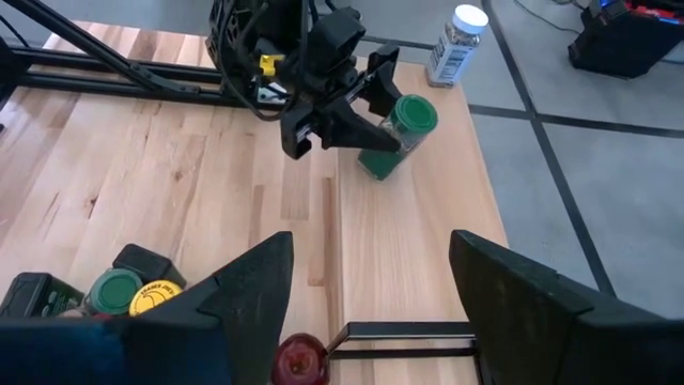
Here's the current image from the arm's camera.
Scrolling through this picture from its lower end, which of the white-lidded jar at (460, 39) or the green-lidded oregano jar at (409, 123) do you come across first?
the green-lidded oregano jar
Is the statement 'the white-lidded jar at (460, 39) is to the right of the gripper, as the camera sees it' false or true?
true
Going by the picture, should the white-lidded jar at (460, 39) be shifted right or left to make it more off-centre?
right
